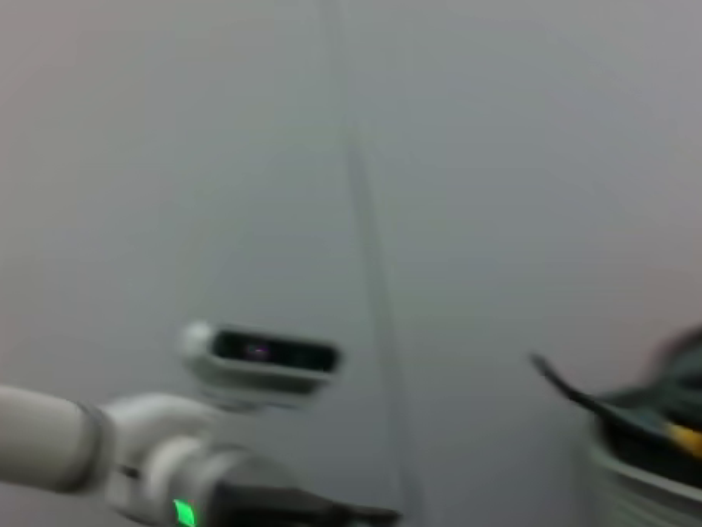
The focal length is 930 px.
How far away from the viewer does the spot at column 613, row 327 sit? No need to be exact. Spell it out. Eighty-two centimetres.
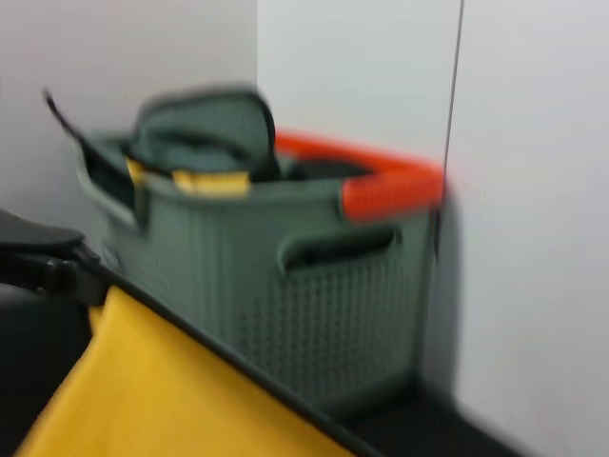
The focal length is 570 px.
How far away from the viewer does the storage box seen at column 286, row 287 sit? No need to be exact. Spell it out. Forty-three centimetres.
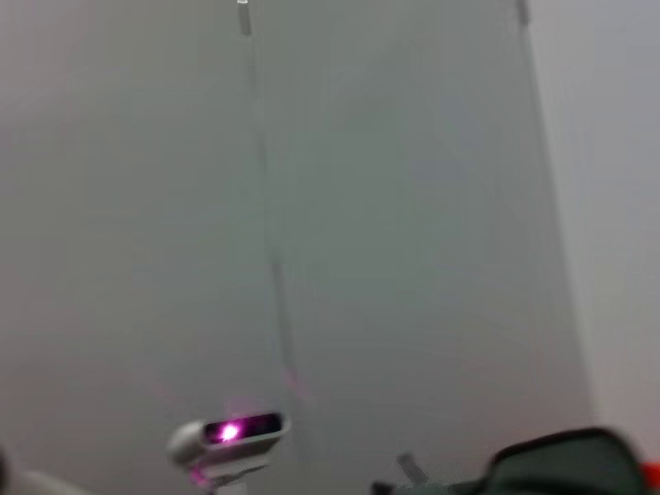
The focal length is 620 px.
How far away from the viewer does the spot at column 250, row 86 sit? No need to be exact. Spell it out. Seventy-nine centimetres.
